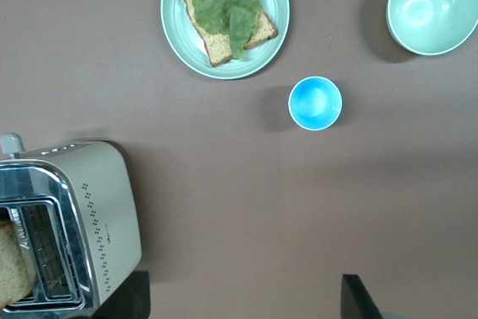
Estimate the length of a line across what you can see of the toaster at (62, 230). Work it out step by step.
Actual size ≈ 18.4 cm
Endpoints: (16, 232), (138, 229)
Size in pixels = sqrt((138 - 16)^2 + (232 - 229)^2) = 122 px
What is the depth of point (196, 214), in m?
0.605
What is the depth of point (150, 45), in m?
0.534
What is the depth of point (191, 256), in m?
0.625
